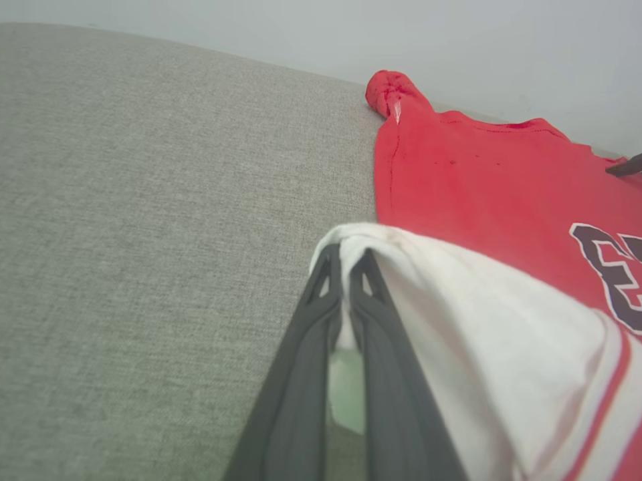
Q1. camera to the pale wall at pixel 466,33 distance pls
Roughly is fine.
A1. 17 inches

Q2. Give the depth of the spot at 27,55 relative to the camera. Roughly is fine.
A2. 10 inches

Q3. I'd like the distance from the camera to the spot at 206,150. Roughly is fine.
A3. 8 inches

